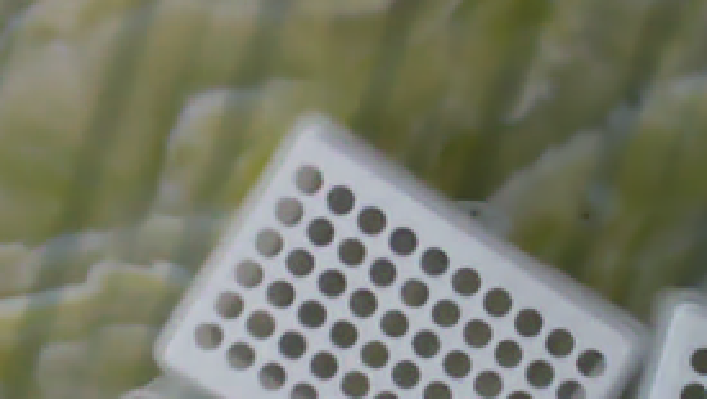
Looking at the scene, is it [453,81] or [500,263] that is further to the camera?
[453,81]

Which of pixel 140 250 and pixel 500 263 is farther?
pixel 140 250

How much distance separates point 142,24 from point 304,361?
13.2 centimetres

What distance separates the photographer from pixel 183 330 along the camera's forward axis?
1.086ft

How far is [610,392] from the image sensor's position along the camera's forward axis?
0.317 m

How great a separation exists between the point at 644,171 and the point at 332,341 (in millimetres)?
119

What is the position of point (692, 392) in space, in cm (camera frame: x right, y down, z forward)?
(9.6, 5.4, 31.8)

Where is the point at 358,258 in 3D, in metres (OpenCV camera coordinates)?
(0.001, 0.017, 0.326)

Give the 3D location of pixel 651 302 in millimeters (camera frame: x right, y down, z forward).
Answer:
(96, 33, 367)

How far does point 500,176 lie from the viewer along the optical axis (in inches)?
14.75

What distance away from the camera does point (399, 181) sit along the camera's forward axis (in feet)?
1.067

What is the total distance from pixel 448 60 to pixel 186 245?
0.104 m

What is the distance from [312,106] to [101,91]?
2.68 inches

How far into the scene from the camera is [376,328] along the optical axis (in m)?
0.321

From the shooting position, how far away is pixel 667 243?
367mm

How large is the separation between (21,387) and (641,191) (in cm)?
21.2

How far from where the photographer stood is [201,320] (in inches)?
12.99

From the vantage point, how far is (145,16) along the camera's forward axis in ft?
1.282

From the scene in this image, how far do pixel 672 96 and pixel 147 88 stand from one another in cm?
16.9

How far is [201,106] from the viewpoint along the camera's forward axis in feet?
1.273
